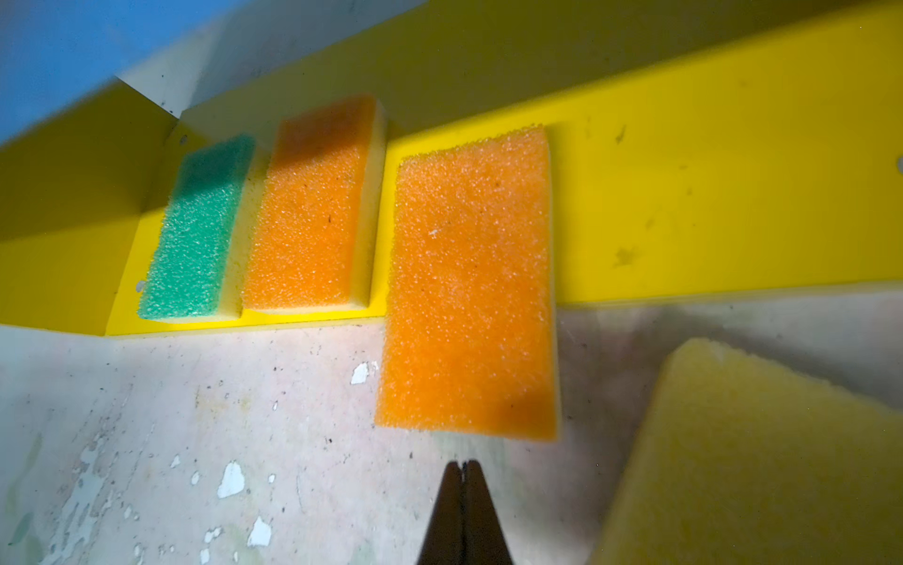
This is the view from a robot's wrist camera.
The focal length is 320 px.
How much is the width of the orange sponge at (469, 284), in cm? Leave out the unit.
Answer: 6.8
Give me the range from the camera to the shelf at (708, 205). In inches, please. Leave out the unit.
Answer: 4.8
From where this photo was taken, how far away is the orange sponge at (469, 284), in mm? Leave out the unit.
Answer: 124
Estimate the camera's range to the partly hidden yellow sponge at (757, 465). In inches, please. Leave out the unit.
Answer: 3.5
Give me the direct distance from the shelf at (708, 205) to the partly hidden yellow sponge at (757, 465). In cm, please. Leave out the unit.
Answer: 8.5
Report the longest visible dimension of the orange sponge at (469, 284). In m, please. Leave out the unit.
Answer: 0.111
